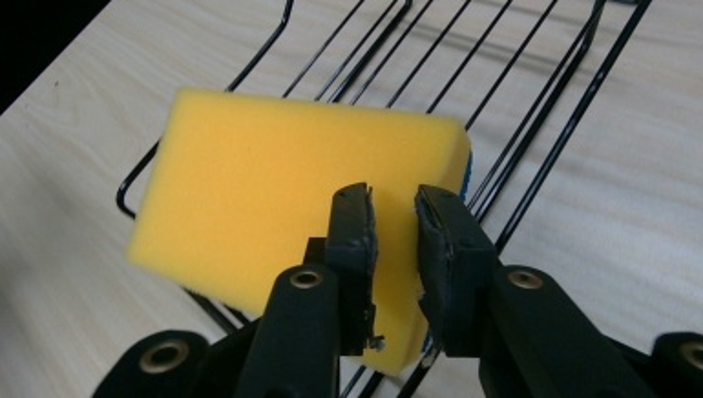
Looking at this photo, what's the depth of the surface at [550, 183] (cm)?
17.1
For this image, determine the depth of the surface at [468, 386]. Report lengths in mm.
151
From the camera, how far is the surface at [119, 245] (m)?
0.240
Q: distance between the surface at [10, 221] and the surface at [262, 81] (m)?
0.210
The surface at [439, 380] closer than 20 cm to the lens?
Yes
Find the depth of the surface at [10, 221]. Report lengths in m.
0.286
